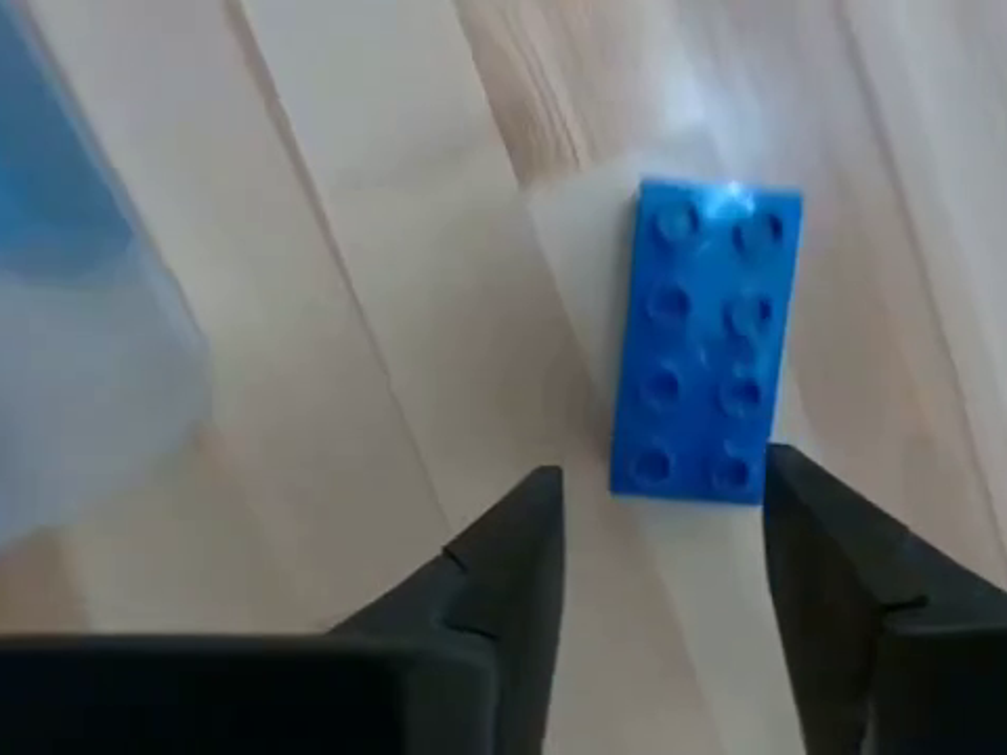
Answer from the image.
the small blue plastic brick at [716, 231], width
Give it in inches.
1.2 in
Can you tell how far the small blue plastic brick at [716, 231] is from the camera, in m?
0.129 m
